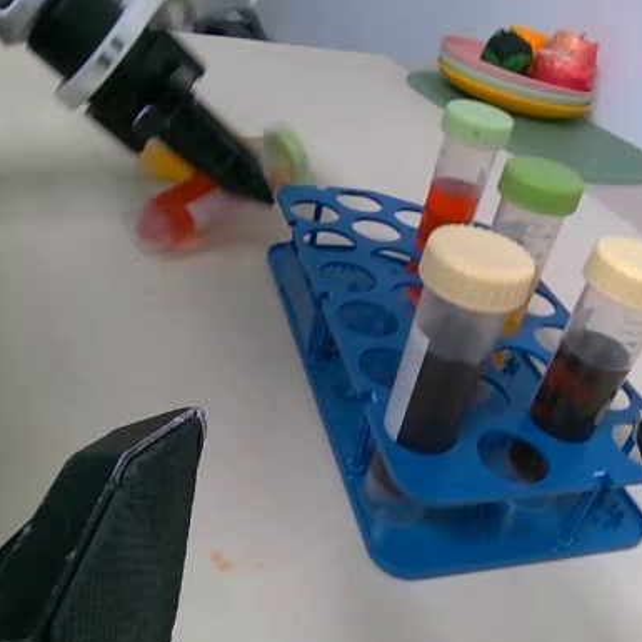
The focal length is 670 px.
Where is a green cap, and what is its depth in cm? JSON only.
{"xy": [542, 185], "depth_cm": 26.2}
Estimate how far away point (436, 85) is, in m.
0.796
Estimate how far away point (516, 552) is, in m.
0.254
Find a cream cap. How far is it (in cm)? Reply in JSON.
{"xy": [472, 265], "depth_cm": 19.1}
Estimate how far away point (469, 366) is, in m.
0.209
